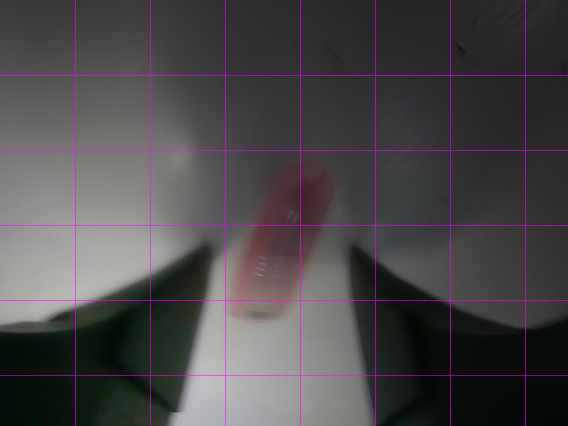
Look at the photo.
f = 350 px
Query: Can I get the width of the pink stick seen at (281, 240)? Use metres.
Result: 0.025 meters
